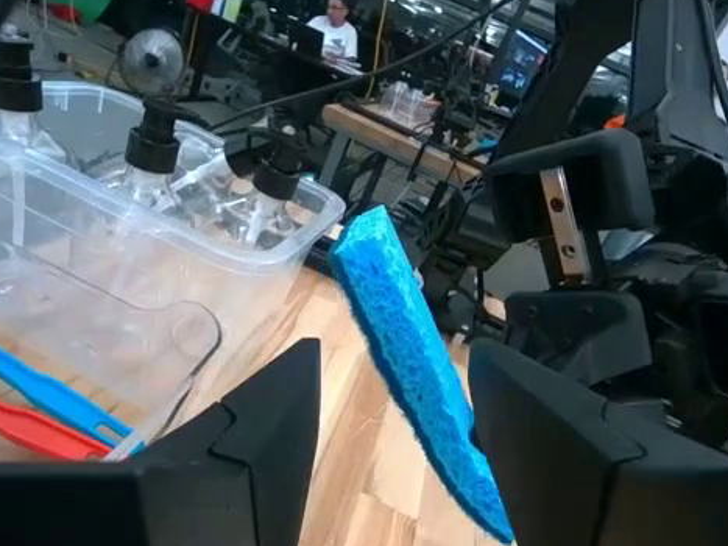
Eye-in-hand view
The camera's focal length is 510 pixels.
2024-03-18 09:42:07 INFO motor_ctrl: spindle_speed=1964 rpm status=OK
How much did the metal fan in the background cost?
The photo doesn't show what the fan cost, so I can't tell.
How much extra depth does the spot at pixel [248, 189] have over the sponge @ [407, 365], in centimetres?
22.5
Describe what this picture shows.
A close-up view between two black gripper fingers shows a blue sponge over a wooden tabletop, with a clear plastic bin of pump bottles to the left and a cluttered workshop behind, where a person sits at a desk.
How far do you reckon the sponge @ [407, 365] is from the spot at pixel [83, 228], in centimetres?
23.9
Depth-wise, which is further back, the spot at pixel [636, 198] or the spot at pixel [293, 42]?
spot at pixel [293, 42]
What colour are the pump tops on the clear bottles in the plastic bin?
Black
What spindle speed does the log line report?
The log line reports a spindle speed of 1964 rpm.
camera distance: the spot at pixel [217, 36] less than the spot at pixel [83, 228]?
no
